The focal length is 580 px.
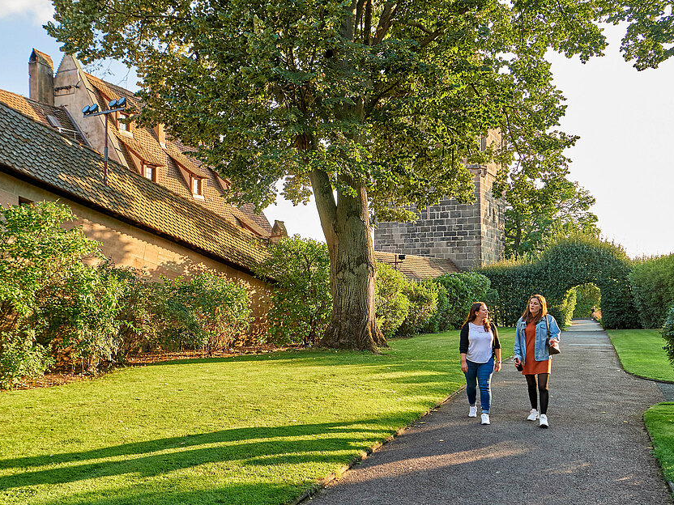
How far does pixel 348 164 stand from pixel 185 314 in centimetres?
554

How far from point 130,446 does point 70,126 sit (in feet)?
69.6

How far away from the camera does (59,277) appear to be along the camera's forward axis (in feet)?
36.6

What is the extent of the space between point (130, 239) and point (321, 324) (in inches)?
262

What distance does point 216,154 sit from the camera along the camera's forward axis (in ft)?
48.7

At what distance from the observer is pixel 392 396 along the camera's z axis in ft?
32.0

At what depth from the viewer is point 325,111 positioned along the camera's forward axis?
15.2 meters

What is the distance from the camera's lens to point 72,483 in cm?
511

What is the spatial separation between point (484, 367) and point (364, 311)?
348 inches

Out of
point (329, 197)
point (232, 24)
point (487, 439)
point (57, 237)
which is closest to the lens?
point (487, 439)

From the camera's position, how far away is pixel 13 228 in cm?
1003

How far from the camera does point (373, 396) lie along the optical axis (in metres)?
9.64

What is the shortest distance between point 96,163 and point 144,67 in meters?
3.37

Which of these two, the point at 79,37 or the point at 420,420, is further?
the point at 79,37

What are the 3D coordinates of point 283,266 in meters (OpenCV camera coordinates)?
(-1.73, 0.46, 18.86)

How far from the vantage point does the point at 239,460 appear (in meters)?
5.88

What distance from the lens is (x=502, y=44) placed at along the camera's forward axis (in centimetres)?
1713

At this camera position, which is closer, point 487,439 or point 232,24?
point 487,439

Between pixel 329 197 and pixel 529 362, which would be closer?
pixel 529 362

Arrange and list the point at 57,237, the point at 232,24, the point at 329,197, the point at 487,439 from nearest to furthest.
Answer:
the point at 487,439
the point at 57,237
the point at 232,24
the point at 329,197

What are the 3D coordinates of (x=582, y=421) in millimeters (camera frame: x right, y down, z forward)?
(3373, 2321, 8091)

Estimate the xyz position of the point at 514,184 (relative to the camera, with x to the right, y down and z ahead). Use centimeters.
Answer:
(588, -228, 1954)

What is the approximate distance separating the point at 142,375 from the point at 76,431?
16.3ft
